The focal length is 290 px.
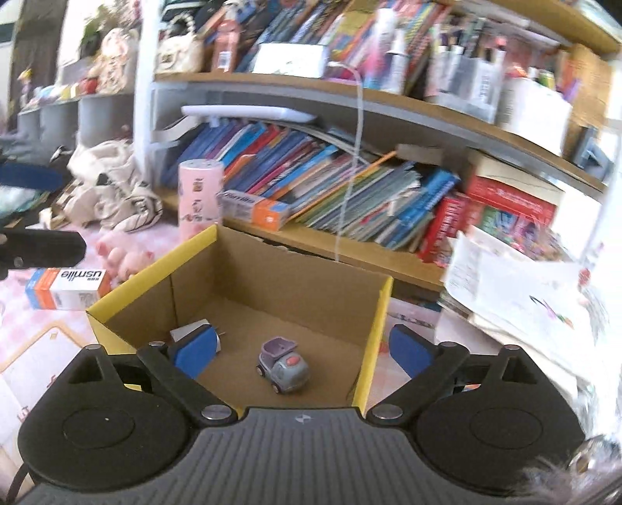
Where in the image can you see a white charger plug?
(190, 328)

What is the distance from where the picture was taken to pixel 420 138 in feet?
1.807

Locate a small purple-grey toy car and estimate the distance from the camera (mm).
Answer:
(282,365), 288 mm

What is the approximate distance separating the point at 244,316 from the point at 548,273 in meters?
0.527

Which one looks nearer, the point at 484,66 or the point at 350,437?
the point at 350,437

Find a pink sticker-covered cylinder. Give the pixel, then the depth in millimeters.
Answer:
(199, 196), 465 millimeters

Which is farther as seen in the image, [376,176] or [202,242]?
[376,176]

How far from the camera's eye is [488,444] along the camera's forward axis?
1.53 inches

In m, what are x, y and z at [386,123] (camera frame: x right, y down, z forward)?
(0.185, -0.292, 0.561)

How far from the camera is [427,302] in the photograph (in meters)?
0.495

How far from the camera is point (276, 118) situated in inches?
17.21

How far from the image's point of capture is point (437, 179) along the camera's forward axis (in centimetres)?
47.9

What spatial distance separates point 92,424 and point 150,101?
2.167 feet

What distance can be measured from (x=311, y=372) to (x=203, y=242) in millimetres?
212

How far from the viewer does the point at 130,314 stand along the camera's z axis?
256 millimetres

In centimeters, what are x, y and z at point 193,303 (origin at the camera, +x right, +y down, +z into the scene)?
(-14.5, 6.0, 37.1)

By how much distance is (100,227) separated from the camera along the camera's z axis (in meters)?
0.547

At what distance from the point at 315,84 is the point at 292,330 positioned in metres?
0.382

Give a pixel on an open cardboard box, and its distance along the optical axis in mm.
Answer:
[271, 279], 378 mm

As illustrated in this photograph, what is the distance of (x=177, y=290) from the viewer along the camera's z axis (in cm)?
33.0

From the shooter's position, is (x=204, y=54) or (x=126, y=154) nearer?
(x=204, y=54)
